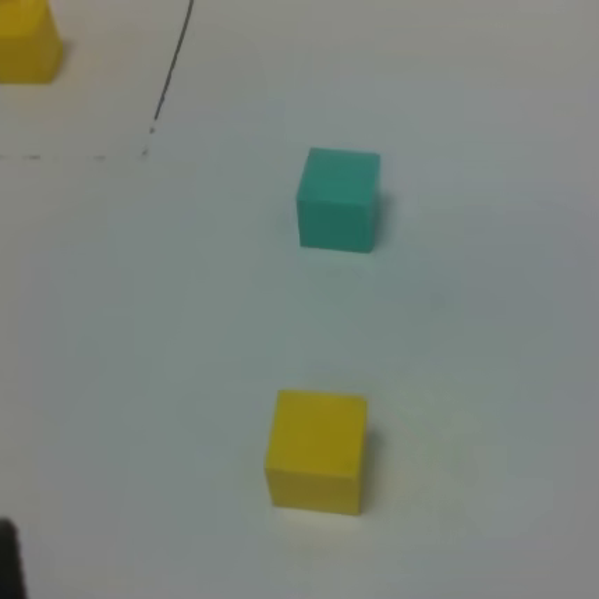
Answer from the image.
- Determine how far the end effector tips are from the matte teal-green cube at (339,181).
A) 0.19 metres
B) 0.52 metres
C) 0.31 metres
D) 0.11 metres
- C
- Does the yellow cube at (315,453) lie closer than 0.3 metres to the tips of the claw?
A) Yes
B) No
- A
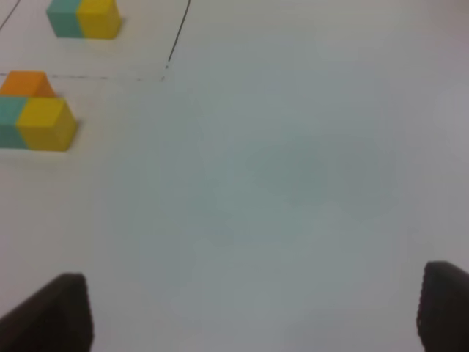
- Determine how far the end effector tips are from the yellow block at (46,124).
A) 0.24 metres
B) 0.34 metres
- B
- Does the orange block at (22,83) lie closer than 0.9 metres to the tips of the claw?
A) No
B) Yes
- B
